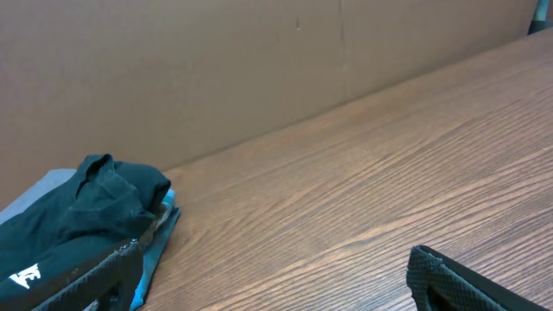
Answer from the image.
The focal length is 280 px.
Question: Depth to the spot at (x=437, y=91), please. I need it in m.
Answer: Approximately 0.607 m.

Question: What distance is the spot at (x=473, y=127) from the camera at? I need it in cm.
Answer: Approximately 44.8 cm.

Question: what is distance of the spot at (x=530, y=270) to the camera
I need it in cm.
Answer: It's about 23.9 cm away.

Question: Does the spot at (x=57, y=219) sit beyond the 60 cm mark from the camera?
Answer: no

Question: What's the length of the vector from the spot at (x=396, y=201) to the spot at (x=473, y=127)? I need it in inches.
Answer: It's about 8.6 in.

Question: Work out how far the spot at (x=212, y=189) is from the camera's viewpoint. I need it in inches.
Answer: Close to 19.4 in.

